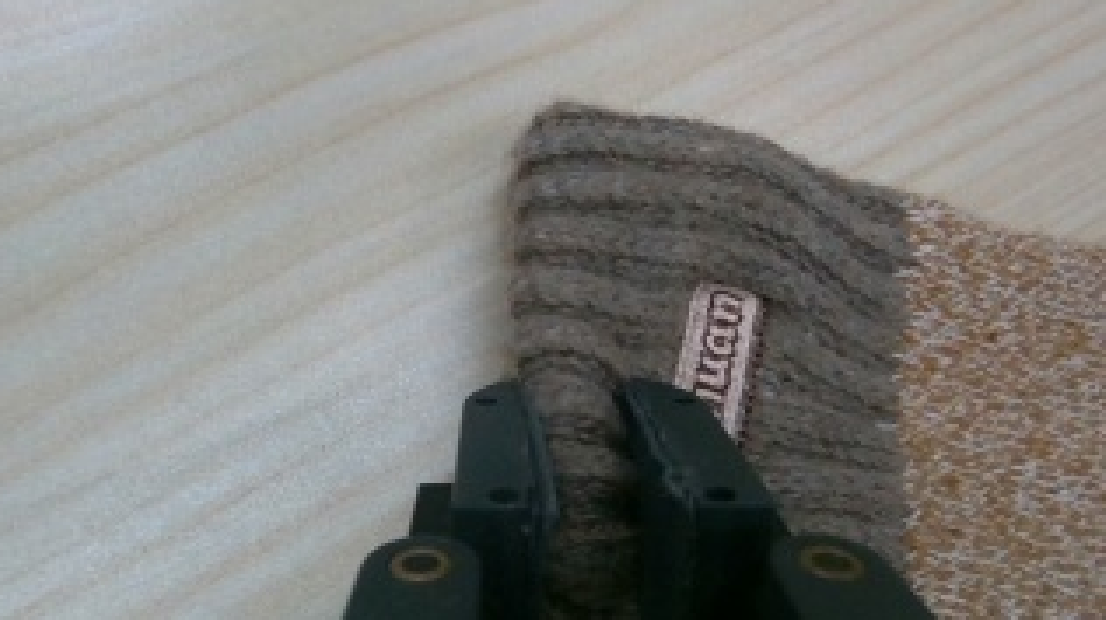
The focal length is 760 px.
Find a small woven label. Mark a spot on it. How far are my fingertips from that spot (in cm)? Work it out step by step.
Where the fingertips would meet: pixel (583, 439), depth ≈ 11.4 cm
Small woven label: pixel (726, 310), depth ≈ 11.3 cm
Forward = object depth − fingertip depth = 11.3 − 11.4 = -0.1 cm
Right of the fingertips ≈ 2.1 cm
Down from the fingertips ≈ -1.9 cm
Straight-line distance = √(forward² + right² + down²) = √((-0.1)² + 2.1² + (-1.9)²) = 2.8 cm
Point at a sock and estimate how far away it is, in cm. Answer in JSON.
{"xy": [978, 383], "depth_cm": 14.0}
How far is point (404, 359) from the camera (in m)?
0.122
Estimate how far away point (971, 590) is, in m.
0.126
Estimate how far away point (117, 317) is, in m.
0.116
